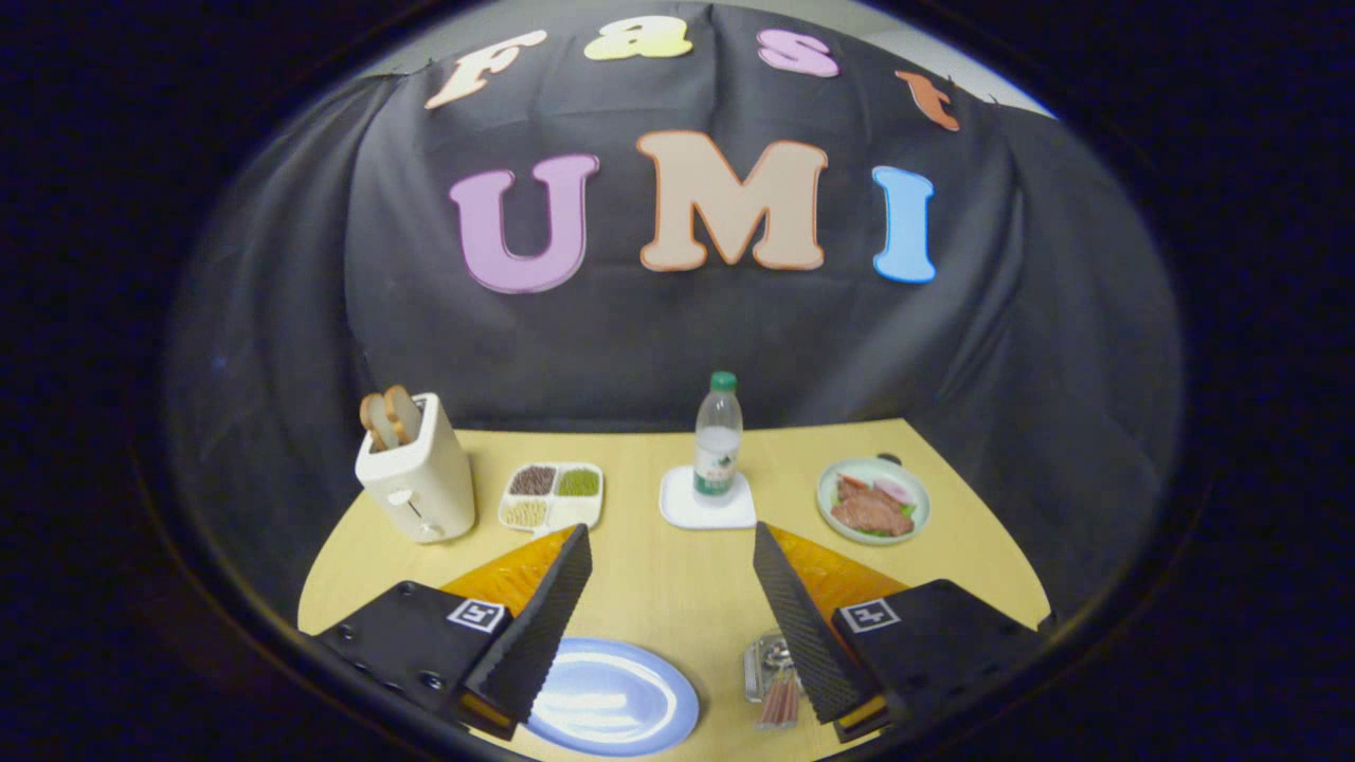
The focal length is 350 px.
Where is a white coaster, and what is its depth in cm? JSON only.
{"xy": [705, 515], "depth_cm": 45.7}
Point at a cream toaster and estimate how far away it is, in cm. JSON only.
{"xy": [415, 482], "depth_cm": 30.5}
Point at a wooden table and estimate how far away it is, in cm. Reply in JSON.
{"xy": [678, 593], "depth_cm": 34.1}
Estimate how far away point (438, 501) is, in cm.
33.8
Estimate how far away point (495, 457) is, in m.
0.556
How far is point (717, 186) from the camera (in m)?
0.480
